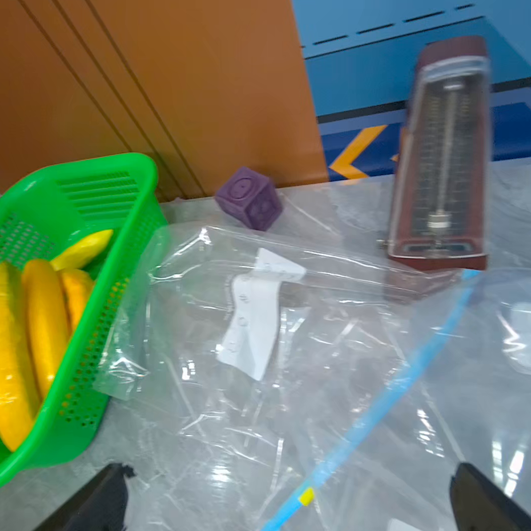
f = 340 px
Relative to my fingertips, how far to the side is the blue strip at 408,374?
=> 10.9 centimeters to the right
How far ahead along the tool axis is the blue strip at 408,374 from the TCP?
=> 18.6 centimeters
